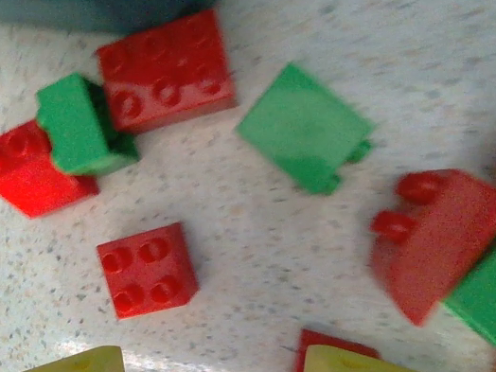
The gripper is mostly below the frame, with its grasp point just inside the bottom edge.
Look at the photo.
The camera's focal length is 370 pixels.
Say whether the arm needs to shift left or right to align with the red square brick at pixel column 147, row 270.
left
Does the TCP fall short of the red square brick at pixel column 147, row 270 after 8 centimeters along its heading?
no
